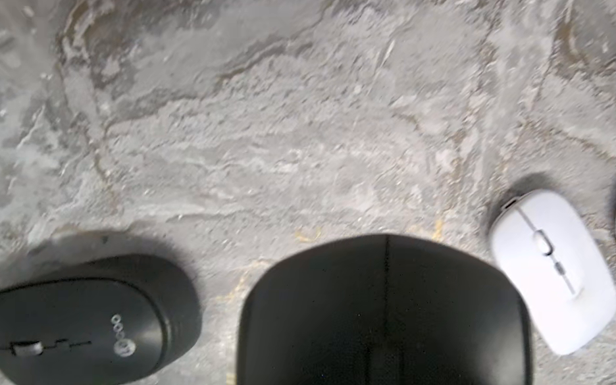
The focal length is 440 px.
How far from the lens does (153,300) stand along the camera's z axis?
0.740ft

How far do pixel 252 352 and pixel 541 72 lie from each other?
0.230 m

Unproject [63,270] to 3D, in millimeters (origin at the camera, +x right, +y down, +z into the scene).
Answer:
(-115, 37, 238)

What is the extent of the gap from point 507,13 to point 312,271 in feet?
0.695

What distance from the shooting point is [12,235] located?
0.245m

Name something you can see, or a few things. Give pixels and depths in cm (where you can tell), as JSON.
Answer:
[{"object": "table", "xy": [241, 52], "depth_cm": 23.2}, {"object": "black mouse", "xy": [381, 354]}]

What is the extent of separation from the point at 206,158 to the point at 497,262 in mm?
170

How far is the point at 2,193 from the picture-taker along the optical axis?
24.1 centimetres

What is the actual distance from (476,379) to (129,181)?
8.15 inches

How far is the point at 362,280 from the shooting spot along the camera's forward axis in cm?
8.1

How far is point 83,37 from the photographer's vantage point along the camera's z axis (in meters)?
0.229

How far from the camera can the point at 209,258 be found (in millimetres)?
251

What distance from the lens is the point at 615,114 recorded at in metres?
0.245

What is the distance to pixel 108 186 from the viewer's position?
0.242 m

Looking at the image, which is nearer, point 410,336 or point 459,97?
point 410,336

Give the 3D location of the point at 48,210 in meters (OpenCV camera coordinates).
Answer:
(-0.123, 0.010, 0.244)

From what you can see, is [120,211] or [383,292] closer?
[383,292]

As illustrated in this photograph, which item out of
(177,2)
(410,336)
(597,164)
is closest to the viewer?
(410,336)
